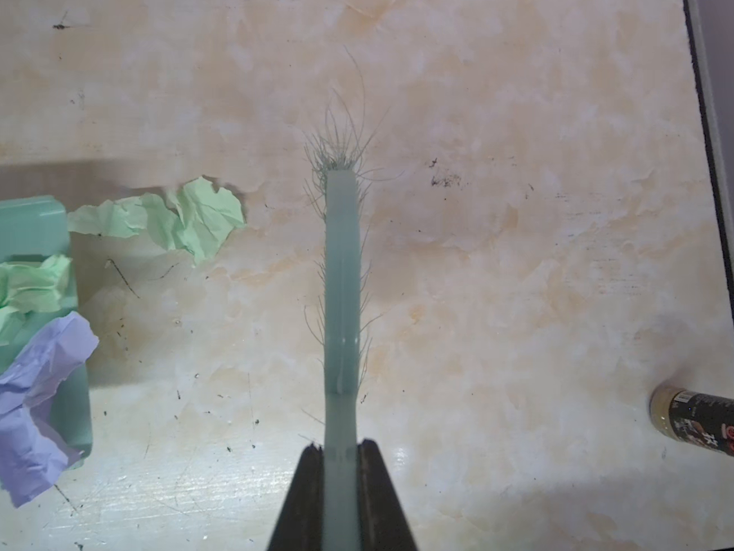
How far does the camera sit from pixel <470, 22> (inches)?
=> Close to 13.1 inches.
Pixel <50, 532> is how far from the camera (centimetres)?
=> I'd estimate 25.0 centimetres.
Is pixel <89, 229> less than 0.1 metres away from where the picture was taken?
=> No.
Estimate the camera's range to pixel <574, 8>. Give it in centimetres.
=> The camera is 35.6 centimetres from pixel <574, 8>.
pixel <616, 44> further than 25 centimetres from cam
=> Yes.
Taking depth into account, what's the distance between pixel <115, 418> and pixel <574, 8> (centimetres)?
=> ~50.7 centimetres
